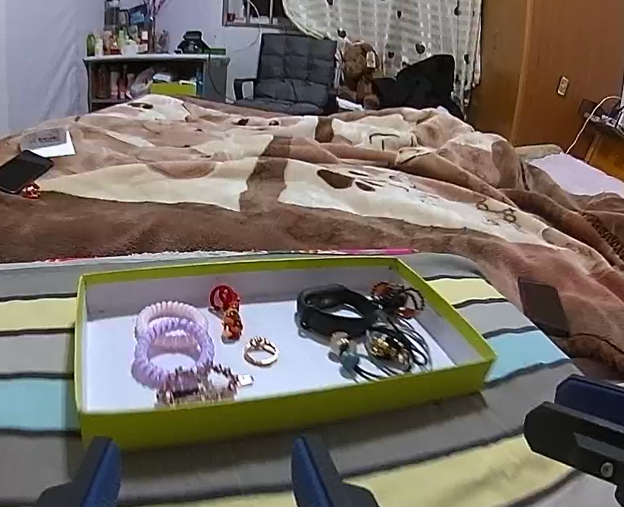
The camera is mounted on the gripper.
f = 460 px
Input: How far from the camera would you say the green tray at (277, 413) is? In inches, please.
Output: 9.4 in
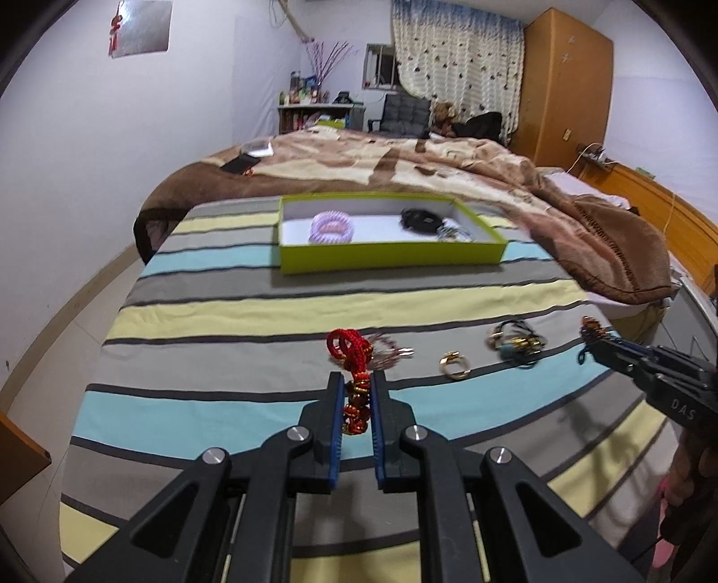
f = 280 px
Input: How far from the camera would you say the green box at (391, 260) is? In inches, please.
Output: 11.3 in
